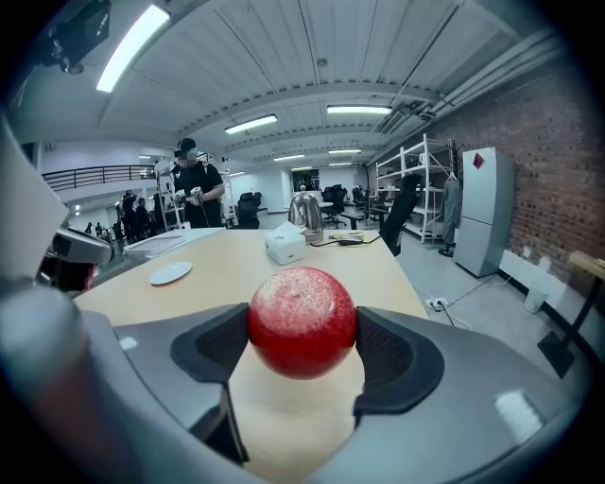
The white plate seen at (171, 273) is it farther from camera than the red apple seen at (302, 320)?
Yes
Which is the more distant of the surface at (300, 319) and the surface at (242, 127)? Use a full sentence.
Comparing the surface at (242, 127) and the surface at (300, 319), the more distant object is the surface at (242, 127).
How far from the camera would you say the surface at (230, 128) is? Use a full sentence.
The camera depth at the surface at (230, 128) is 2.32m.
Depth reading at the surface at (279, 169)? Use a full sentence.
By my estimate, the surface at (279, 169) is 4.73m from the camera.
